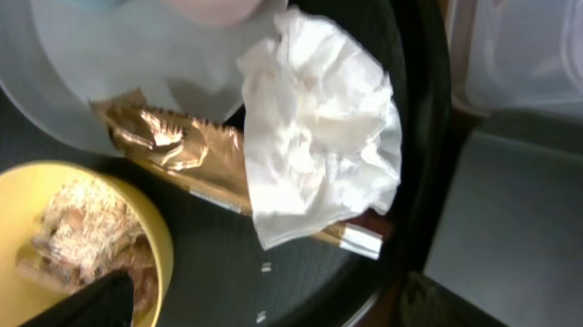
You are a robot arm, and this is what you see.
Depth-wise, along the approach, the yellow bowl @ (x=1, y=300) lies in front of the fingers by 7.3 cm.
Getting the TCP in line with the yellow bowl takes 15.4 cm left and 8.4 cm down.
